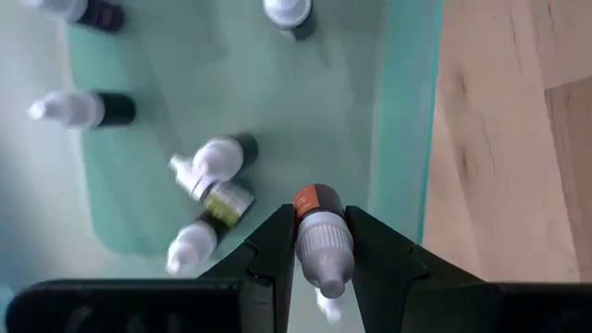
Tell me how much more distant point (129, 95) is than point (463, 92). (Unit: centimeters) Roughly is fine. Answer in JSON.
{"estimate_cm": 2}
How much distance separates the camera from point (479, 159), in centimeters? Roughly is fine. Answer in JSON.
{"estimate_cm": 14}
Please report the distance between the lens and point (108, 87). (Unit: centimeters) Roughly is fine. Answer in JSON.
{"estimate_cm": 16}
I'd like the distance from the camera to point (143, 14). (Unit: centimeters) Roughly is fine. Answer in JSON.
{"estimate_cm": 15}
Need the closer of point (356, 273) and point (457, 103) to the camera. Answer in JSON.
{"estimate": "point (356, 273)"}
